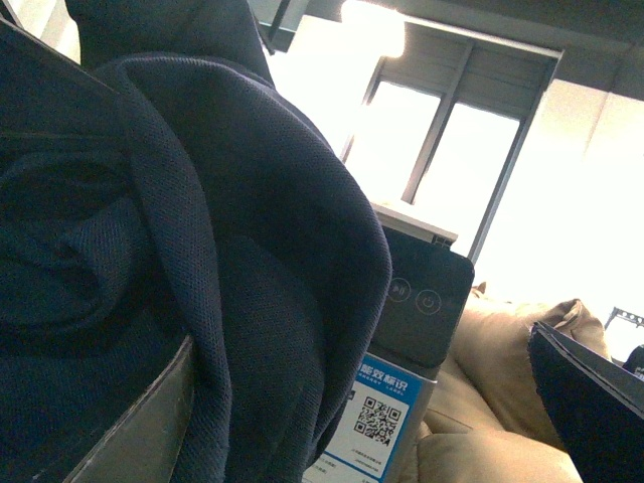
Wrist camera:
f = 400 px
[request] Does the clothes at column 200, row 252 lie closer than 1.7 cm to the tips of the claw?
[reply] no
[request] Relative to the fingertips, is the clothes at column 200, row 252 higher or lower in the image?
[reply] higher
